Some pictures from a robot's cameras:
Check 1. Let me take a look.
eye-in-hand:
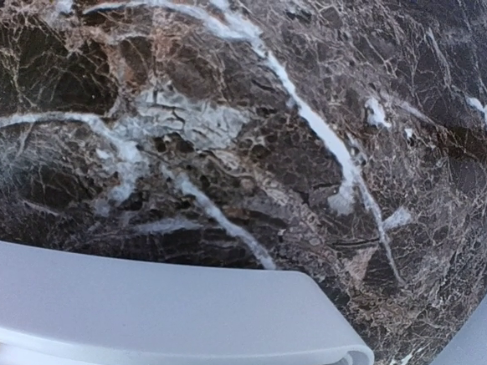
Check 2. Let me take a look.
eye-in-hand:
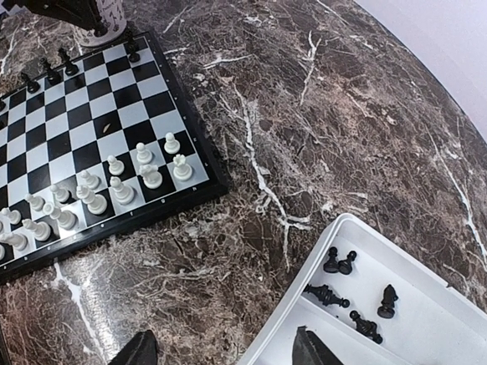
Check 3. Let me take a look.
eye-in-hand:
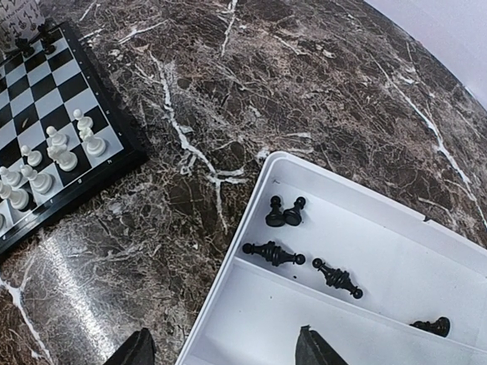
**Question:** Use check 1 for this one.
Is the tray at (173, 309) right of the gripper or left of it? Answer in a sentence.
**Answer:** For alignment with the tray at (173, 309), the direction of travel is left.

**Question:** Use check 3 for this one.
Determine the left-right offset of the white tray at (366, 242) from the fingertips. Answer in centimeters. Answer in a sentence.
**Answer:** Relative to the jaws, the side-to-side position of the white tray at (366, 242) is 11.8 cm right.

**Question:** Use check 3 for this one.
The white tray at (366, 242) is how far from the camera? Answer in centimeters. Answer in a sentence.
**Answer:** The range from the camera to the white tray at (366, 242) is 21.8 cm.

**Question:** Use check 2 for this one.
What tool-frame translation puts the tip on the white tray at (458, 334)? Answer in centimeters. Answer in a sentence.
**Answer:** In gripper coordinates, the offset from the fingertips to the white tray at (458, 334) is 25.8 cm right, 14.0 cm down and 7.3 cm forward.

